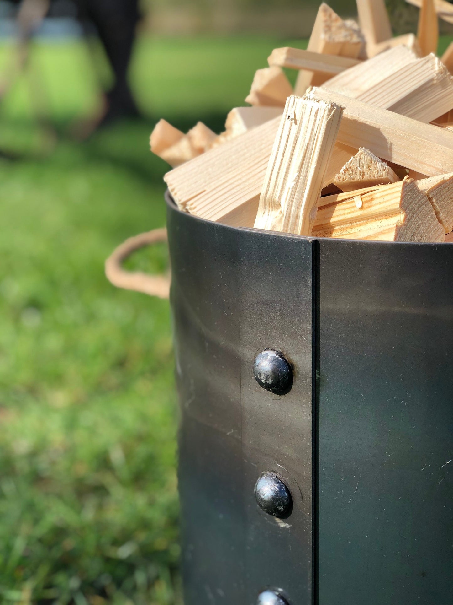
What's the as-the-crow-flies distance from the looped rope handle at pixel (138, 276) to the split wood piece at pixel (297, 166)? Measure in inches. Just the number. 9.0
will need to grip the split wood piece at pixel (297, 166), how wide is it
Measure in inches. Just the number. 1.0
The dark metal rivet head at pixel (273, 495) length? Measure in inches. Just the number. 0.9
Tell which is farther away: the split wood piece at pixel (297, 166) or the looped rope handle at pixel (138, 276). looped rope handle
